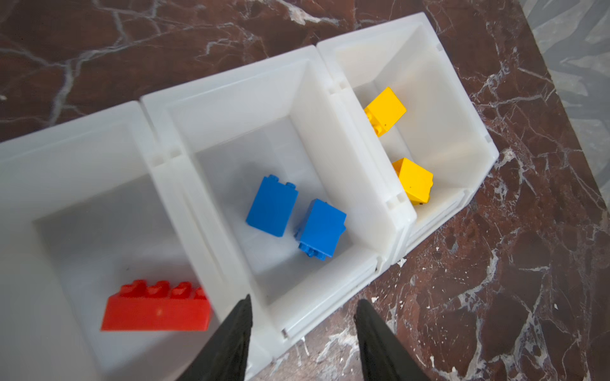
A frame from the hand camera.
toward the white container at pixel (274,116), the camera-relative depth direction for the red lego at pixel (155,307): farther
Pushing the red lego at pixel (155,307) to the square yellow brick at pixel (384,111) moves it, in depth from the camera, farther
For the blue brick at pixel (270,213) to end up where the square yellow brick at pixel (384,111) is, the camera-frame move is 11.1cm to the right, 9.3cm up and 4.8cm forward.
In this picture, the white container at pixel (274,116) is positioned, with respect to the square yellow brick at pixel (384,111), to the left.
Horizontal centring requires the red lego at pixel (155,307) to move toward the right.
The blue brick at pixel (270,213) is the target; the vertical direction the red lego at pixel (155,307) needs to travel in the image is up.
